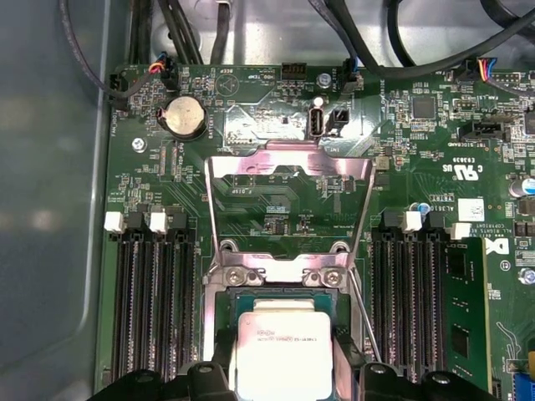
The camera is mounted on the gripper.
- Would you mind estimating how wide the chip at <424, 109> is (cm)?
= 1.2
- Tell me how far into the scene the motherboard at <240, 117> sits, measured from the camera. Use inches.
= 6.7
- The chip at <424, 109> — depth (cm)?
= 17.1
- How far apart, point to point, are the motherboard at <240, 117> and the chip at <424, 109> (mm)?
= 95
